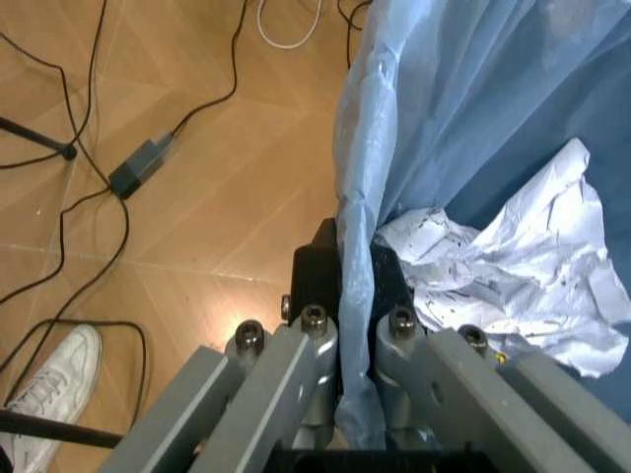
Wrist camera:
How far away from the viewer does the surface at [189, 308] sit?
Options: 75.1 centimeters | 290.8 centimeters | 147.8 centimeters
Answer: 75.1 centimeters
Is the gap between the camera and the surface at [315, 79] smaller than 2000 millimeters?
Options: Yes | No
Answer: Yes
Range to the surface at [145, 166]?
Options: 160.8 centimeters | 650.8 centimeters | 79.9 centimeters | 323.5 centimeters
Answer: 79.9 centimeters
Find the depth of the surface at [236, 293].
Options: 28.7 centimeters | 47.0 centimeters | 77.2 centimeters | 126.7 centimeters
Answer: 77.2 centimeters
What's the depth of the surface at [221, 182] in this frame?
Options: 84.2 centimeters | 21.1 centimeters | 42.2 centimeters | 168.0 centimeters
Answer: 84.2 centimeters
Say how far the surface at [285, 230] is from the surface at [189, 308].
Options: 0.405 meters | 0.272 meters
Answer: 0.272 meters
